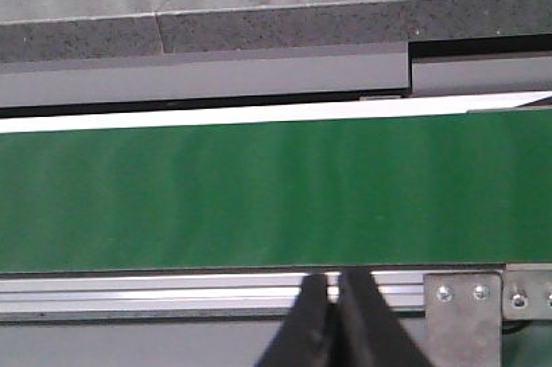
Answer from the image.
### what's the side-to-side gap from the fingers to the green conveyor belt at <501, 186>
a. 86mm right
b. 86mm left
a. 86mm right

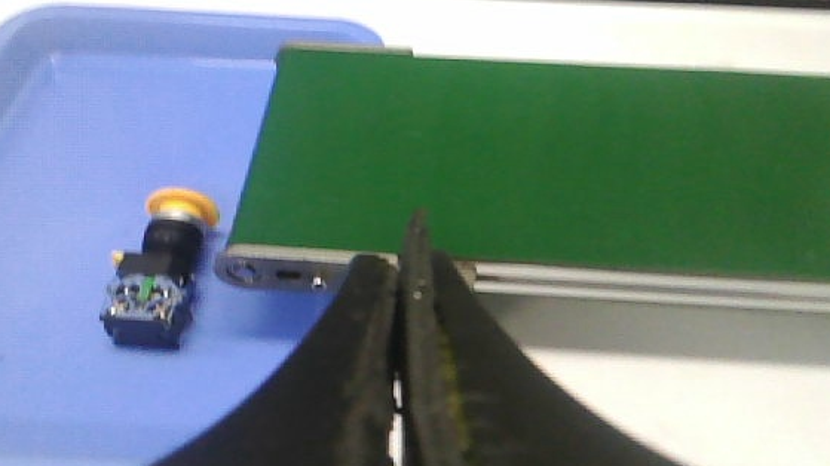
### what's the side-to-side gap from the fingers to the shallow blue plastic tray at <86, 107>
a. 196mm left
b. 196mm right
a. 196mm left

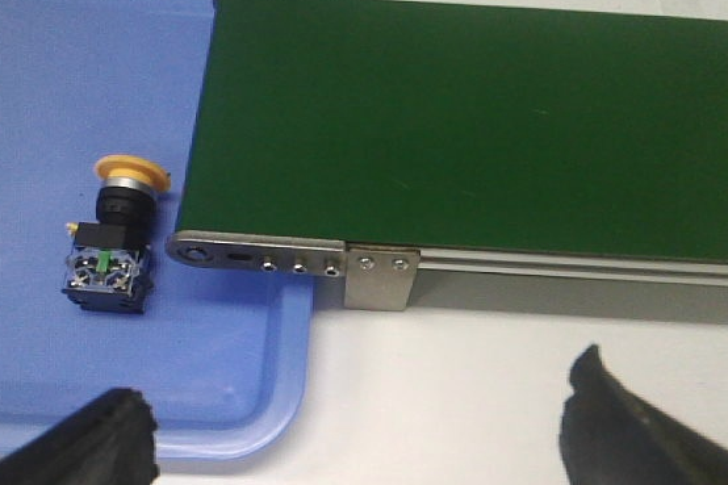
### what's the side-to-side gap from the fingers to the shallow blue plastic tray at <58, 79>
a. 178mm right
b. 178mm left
b. 178mm left

